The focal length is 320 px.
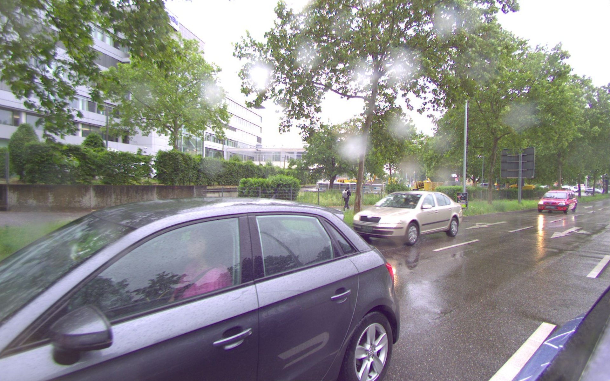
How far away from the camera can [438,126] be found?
2396cm

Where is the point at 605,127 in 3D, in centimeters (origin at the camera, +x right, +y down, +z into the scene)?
(3210, -606, 3327)

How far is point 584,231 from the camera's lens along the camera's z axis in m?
11.6

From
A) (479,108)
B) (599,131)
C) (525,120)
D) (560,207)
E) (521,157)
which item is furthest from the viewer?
(599,131)

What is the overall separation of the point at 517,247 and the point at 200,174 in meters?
17.3

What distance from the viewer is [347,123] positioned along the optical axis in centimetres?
3516

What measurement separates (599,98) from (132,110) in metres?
52.7

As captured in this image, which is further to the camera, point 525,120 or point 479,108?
point 479,108

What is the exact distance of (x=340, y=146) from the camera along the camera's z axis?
3236 centimetres

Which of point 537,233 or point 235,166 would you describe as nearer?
point 537,233

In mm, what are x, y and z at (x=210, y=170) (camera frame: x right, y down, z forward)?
(-6112, -1036, 21367)

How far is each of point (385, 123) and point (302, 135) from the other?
16.3 ft

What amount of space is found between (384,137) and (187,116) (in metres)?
17.7

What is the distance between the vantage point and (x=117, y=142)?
1767 inches

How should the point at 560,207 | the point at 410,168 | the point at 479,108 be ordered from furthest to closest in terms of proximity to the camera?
the point at 410,168 → the point at 479,108 → the point at 560,207

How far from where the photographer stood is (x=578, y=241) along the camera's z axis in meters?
9.19

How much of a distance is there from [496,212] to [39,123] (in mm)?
21577

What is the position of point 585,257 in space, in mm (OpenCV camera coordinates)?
(6352, 1525, 7034)

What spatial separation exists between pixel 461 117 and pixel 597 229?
13.0 metres

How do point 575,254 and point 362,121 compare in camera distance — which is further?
point 362,121

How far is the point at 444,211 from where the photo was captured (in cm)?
968

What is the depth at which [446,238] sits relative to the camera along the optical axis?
381 inches

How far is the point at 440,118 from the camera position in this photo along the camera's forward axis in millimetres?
24017
